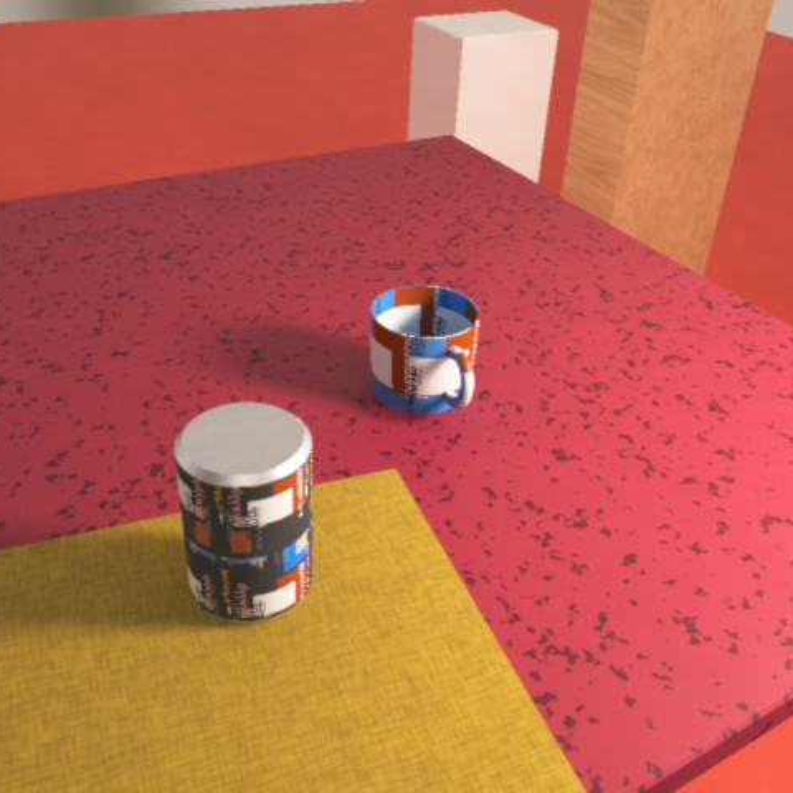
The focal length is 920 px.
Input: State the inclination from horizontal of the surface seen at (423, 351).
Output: 89 deg.
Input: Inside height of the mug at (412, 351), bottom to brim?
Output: 6.7 centimeters.
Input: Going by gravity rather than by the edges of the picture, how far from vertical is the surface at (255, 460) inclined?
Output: 90 deg.
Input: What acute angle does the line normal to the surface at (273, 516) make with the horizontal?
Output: 0 deg.
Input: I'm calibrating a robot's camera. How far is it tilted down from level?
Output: 34 deg.
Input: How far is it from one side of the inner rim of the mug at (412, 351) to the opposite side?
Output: 8.2 centimeters.
